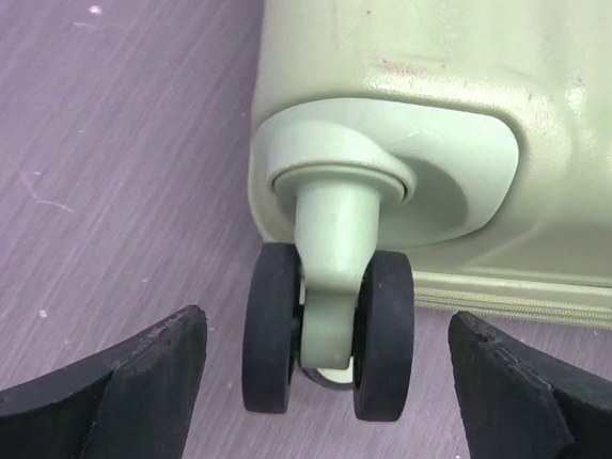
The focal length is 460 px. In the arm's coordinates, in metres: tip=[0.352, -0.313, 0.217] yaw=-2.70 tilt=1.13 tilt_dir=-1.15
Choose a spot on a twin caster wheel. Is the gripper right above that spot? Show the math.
Twin caster wheel: pixel (385, 309)
Going straight down, the gripper lands at: (325, 314)
Gap right in the picture ≈ 0.016 m
Gap up in the picture ≈ -0.001 m
Picture right, in the arm's axes = (cos(yaw), sin(yaw)) = (cos(-2.70), sin(-2.70)) = (-0.904, -0.427)
Picture up, in the arm's axes = (-sin(yaw), cos(yaw)) = (0.427, -0.904)
Move = gap right × picture right + gap up × picture up = 0.016 × (-0.904, -0.427) + (-0.001) × (0.427, -0.904) = (-0.015, -0.006) m
Target = tip + move = (0.352, -0.313) + (-0.015, -0.006) = (0.337, -0.319) m
Length of the move = √((-0.015)² + (-0.006)²) = 0.016 m
Lined up (within 0.02 m)? 0.016 < 0.02, so yes
